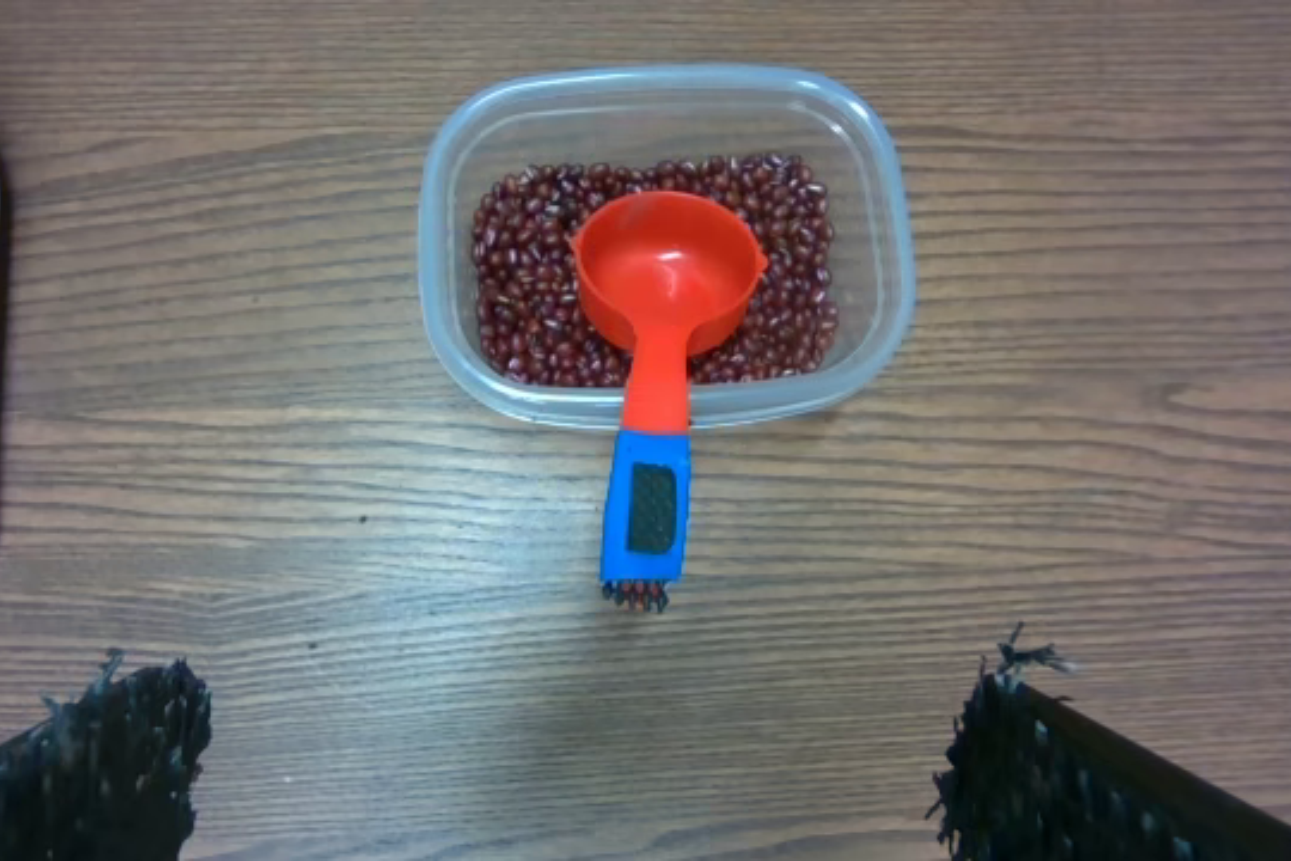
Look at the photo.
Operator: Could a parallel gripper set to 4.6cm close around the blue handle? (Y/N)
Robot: Y.
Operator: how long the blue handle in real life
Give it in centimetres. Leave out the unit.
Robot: 4.3
